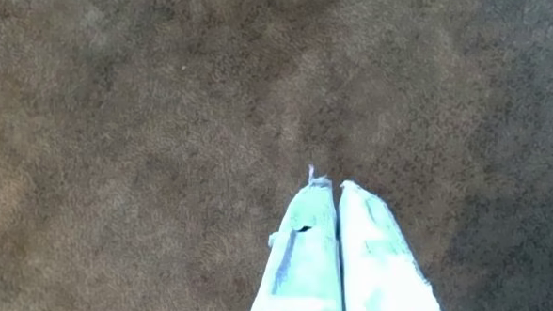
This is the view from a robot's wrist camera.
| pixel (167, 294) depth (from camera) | 501 millimetres |
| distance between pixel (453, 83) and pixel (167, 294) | 284 millimetres |
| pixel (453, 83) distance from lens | 475 millimetres |
